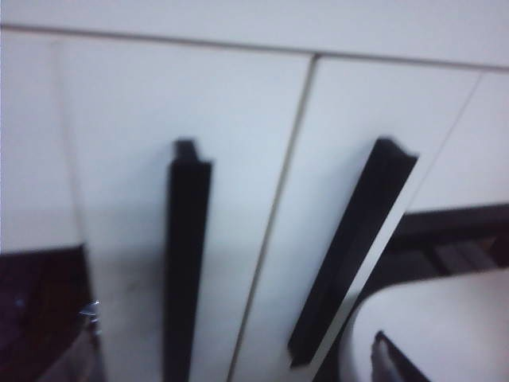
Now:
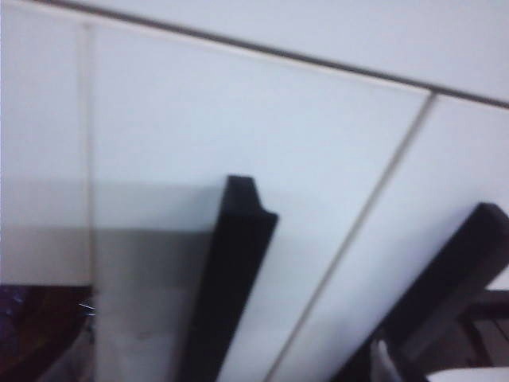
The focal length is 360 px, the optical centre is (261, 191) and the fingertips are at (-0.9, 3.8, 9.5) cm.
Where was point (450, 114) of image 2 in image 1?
[335, 72]
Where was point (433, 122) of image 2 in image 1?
[320, 82]
